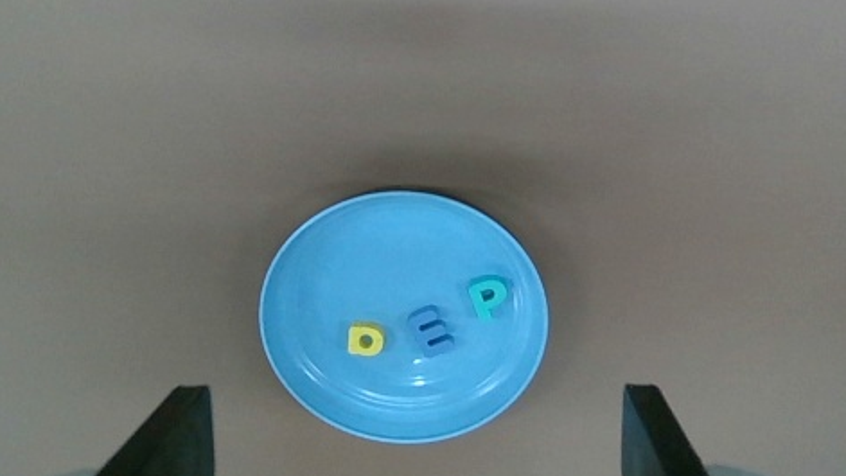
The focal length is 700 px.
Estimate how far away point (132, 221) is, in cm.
48.0
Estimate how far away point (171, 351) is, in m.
0.512
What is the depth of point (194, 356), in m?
0.513
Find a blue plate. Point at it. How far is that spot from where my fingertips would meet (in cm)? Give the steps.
Where the fingertips would meet: pixel (419, 400), depth ≈ 16.4 cm
Blue plate: pixel (405, 317), depth ≈ 49.9 cm
Ahead = object depth - fingertip depth = 49.9 - 16.4 = 33.5 cm
Right of the fingertips ≈ -3.2 cm
Down from the fingertips ≈ 6.7 cm
Distance = √(ahead² + right² + down²) = √(33.5² + (-3.2)² + 6.7²) = 34.3 cm
